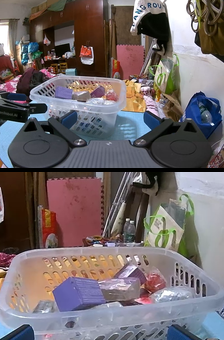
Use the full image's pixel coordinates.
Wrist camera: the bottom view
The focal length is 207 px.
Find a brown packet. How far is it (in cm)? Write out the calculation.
Pixel: (122, 290)
Edge pixels: (102, 291), (140, 287)
Size in pixels = √((140 - 102)² + (291 - 287)²) = 38 px
Real size ≈ 5.6 cm
Distance from the camera = focal length · real size / size in pixels = 207 · 5.6 / 38 = 30.5 cm
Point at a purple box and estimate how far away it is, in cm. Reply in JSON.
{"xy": [78, 294], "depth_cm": 24.6}
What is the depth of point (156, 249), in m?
0.380
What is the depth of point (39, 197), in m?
2.379
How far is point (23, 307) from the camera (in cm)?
28.5
